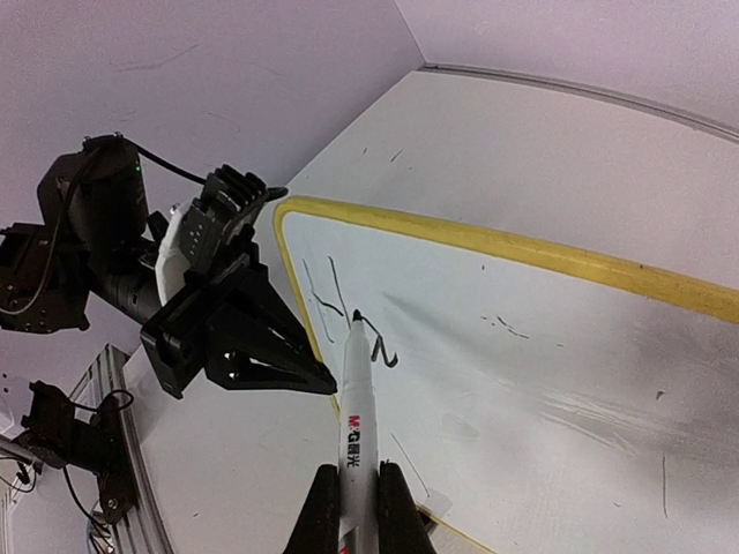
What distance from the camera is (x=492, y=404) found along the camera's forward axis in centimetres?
13.2

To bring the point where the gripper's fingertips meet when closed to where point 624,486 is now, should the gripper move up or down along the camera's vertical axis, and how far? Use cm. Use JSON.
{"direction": "down", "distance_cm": 2.0}

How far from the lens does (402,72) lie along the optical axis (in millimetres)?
661

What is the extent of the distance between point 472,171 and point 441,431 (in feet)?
1.083

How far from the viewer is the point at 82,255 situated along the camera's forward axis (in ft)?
0.760

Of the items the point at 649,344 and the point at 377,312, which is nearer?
the point at 649,344

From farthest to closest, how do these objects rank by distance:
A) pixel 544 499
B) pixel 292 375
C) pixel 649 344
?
pixel 292 375
pixel 544 499
pixel 649 344

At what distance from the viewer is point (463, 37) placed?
547 millimetres

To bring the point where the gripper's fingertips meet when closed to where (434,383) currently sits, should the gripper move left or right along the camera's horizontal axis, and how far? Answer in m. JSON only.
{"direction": "right", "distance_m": 0.027}

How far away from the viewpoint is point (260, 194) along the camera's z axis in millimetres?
176

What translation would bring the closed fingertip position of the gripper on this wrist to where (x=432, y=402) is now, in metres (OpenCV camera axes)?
(0.028, 0.001, 0.066)

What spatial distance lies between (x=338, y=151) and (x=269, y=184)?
125 mm

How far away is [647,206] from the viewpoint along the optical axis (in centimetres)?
29.1

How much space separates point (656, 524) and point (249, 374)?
228mm

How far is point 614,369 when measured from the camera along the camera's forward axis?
0.087 m

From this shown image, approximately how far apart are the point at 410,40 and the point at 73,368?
836mm

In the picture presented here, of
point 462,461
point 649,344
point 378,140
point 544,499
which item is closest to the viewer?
point 649,344

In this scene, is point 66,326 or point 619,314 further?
point 66,326

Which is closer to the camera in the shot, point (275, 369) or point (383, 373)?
point (383, 373)

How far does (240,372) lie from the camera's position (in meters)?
0.237

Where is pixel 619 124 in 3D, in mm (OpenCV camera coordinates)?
(287, -170, 354)

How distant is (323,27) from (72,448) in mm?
698

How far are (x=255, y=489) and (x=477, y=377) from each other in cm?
29.2

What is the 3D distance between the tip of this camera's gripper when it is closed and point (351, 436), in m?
0.012

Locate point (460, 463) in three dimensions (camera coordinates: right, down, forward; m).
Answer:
(0.047, 0.088, 0.172)

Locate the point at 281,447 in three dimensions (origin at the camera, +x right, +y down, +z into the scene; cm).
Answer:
(-7.4, 15.8, 34.4)

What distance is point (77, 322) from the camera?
0.793 feet
